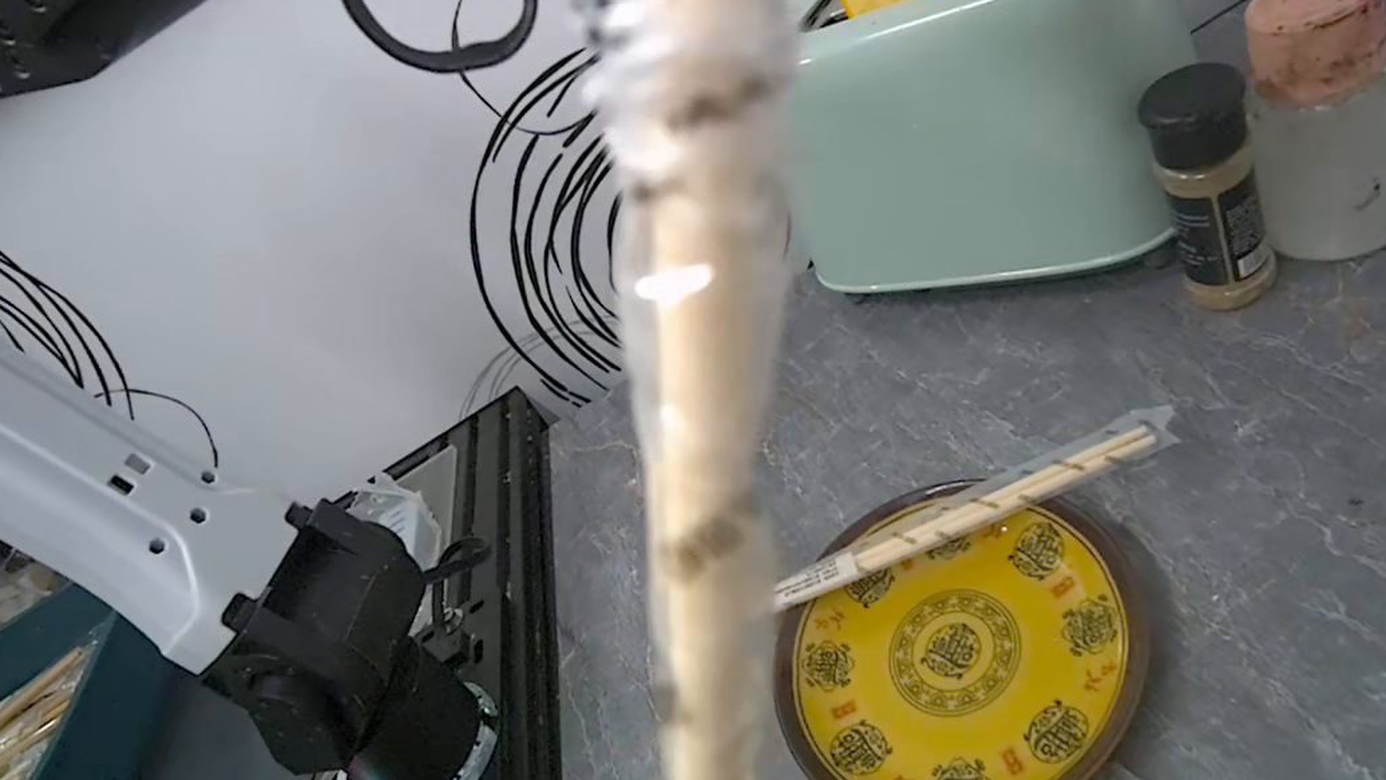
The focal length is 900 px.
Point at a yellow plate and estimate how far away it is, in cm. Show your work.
Location: (958, 672)
Edges: (797, 760), (1143, 615)
Span in pixels = sqrt((1143 - 797)^2 + (760 - 615)^2) = 375 px
Actual span: about 14.2 cm
Distance = focal length * actual span / span in pixels = 900 * 14.2 / 375 = 34.1 cm
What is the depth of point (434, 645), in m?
0.526
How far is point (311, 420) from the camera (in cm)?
71.4
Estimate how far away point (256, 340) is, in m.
0.678
